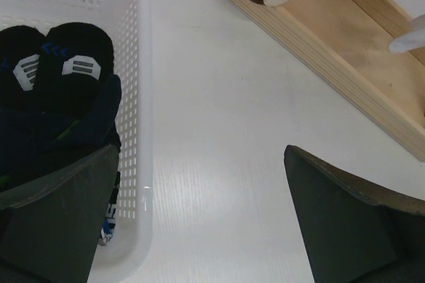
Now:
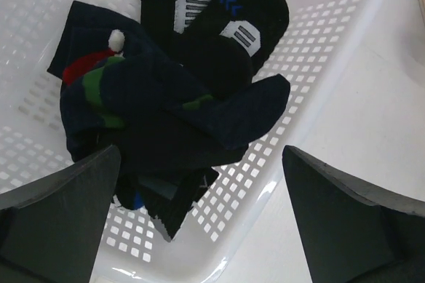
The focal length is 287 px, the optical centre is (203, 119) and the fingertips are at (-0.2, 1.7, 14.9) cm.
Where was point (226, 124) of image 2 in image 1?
[90, 128]
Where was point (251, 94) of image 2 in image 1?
[98, 98]
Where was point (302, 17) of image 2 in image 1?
[118, 31]
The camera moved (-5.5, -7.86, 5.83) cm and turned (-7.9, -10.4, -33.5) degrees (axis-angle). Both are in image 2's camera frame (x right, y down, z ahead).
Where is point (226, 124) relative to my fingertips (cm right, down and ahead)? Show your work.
In image 1: (90, 128)
Lens distortion: small
Corrected for the turn = (90, 128) rotated by (7.9, 10.4, 33.5) degrees = (167, 43)
Shift in y = 43 - 124 = -81 px
Pixels from centre = 43 - 119 = -76 px
Depth = (focal length · move down - pixels from centre · move ahead) / shift = (287 · (-7.86) - (-76) · 5.83) / (-81) = (-2255.82 - (-443.08)) / (-81) = -1812.74 / (-81) = 22.4 cm
Right of the camera = (x - centre x) · depth / focal length = (226 - 203) · 22.4 / 287 = 1.8 cm
Down from the camera = (y - centre y) · depth / focal length = (124 - 119) · 22.4 / 287 = 0.4 cm
Offset = (right, down, depth) - fingertips = (1.8, 0.4, 22.4) - (-0.2, 1.7, 14.9) = (2.0, -1.3, 7.5) cm
Would closing now pinch that exact spot? no
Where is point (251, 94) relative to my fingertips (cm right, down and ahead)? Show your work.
In image 1: (98, 98)
Lens distortion: small
Corrected for the turn = (98, 98) rotated by (7.9, 10.4, 33.5) degrees = (188, 22)
Shift in y = 22 - 94 = -72 px
Pixels from centre = 22 - 119 = -97 px
Depth = (focal length · move down - pixels from centre · move ahead) / shift = (287 · (-7.86) - (-97) · 5.83) / (-72) = (-2255.82 - (-565.51)) / (-72) = -1690.31 / (-72) = 23.5 cm
Right of the camera = (x - centre x) · depth / focal length = (251 - 203) · 23.5 / 287 = 3.9 cm
Down from the camera = (y - centre y) · depth / focal length = (94 - 119) · 23.5 / 287 = -2.0 cm
Offset = (right, down, depth) - fingertips = (3.9, -2.0, 23.5) - (-0.2, 1.7, 14.9) = (4.1, -3.7, 8.6) cm
Would closing now pinch that exact spot? no
